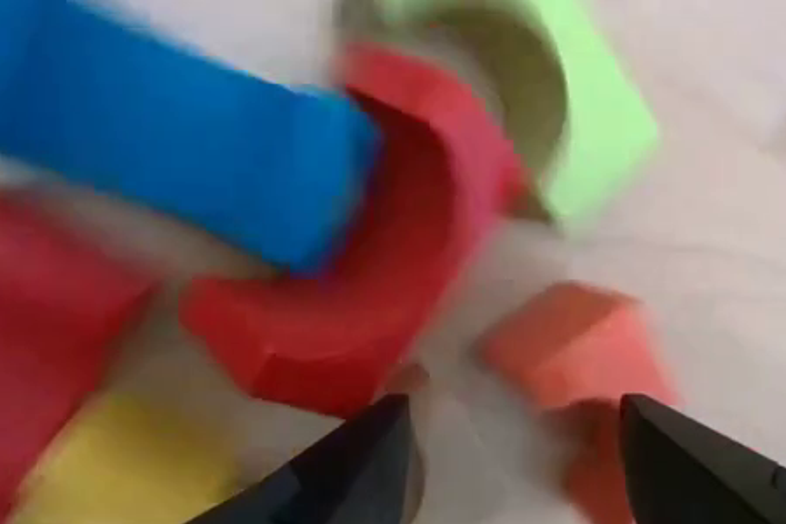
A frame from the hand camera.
<question>Tell me whether the blue bar seen at (128, 112) or the small red block seen at (589, 357) is closer to the end effector's fingertips. Reply in plain English.</question>
<answer>It's the small red block.</answer>
<question>How far is the red arch seen at (372, 262) laterally from where the fingertips are? (in centimeters) Reply in plain English.</question>
<answer>3 cm to the left to line up with the red arch seen at (372, 262).</answer>
<question>Vertical offset of the red arch seen at (372, 262) w.r.t. gripper axis, end-effector frame. (in centimeters) Reply in plain English.</question>
<answer>Target offset 3 cm up.</answer>
